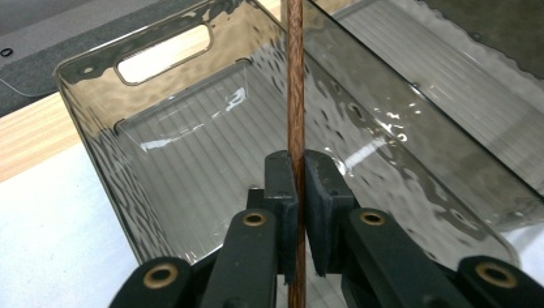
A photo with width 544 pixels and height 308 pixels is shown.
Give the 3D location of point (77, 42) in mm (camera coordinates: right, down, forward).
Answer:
(-824, -473, 1192)

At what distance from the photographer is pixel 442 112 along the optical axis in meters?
0.173

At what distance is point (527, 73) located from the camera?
0.261 meters

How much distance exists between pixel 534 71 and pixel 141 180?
1.185 ft

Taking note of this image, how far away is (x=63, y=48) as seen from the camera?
118.0cm

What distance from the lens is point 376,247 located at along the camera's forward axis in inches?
2.26

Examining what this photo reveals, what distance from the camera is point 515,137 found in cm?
25.0

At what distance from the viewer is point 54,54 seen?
45.91 inches

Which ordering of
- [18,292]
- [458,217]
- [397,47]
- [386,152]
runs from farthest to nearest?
[397,47] > [18,292] > [386,152] > [458,217]

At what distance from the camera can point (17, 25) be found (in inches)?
48.64

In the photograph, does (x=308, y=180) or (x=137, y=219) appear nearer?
(x=308, y=180)

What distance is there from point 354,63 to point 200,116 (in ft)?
0.471

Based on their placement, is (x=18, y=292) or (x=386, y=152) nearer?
(x=386, y=152)

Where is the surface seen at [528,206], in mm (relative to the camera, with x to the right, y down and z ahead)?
(143, 29, 156)

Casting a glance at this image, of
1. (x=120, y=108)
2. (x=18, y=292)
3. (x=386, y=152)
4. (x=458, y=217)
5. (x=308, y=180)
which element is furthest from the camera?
(x=120, y=108)

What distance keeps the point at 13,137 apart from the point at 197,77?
0.188 metres

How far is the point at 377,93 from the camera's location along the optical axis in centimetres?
21.1

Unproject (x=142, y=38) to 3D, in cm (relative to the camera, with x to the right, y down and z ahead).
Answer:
(-10.0, -9.0, 21.9)

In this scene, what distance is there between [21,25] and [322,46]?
159.1 centimetres

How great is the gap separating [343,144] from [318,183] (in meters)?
0.147

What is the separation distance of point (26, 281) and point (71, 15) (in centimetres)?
147.5

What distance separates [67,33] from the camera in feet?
3.998
